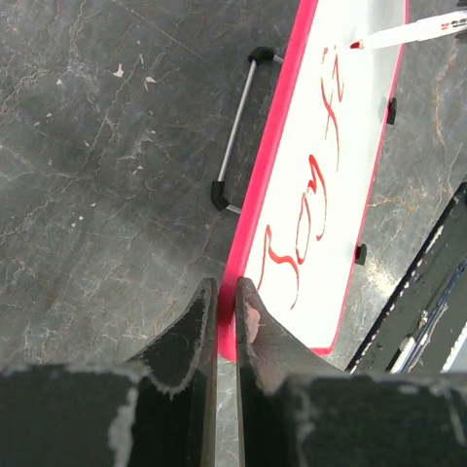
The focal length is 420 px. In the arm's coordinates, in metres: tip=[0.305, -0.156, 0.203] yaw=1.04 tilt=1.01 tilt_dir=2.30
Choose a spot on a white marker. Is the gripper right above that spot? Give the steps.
White marker: pixel (445, 24)
Where the gripper would land: (117, 271)
Gap right in the image ≈ 0.112 m
Gap up in the image ≈ 0.121 m
Image right, in the arm's axes = (cos(yaw), sin(yaw)) = (cos(1.04), sin(1.04)) = (0.506, 0.862)
Image up, in the arm's axes = (-sin(yaw), cos(yaw)) = (-0.862, 0.506)
Move = gap right * image right + gap up * image up = 0.112 * (0.506, 0.862) + 0.121 * (-0.862, 0.506) = (-0.048, 0.158) m
Target = tip + move = (0.305, -0.156) + (-0.048, 0.158) = (0.257, 0.002) m
Length of the move = sqrt((-0.048)^2 + 0.158^2) = 0.165 m
Lined up (within 0.02 m)? 0.165 >= 0.02, so no
